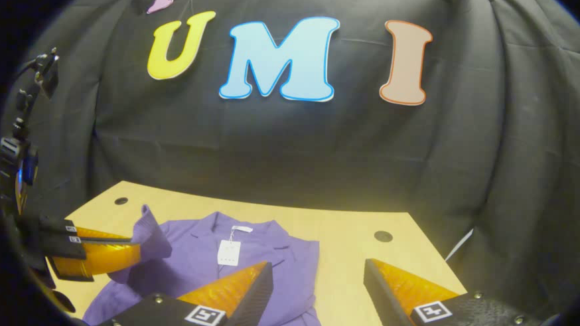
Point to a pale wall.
Not visible.
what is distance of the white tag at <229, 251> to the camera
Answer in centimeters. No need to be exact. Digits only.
42
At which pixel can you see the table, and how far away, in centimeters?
<354, 295>, 30 cm
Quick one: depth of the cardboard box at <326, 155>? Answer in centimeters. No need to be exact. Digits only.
Not in frame.
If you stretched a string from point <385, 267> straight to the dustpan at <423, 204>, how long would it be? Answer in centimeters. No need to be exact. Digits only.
Not found.
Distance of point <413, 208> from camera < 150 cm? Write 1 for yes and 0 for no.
1
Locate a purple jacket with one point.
<281, 281>
